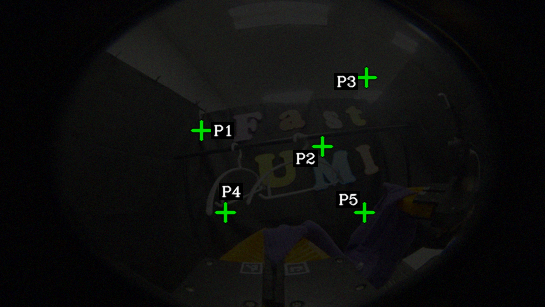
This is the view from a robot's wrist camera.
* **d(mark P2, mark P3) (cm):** 252
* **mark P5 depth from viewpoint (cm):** 79
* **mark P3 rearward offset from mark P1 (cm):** 68
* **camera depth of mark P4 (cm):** 99
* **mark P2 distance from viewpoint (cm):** 106
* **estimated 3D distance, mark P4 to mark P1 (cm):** 97
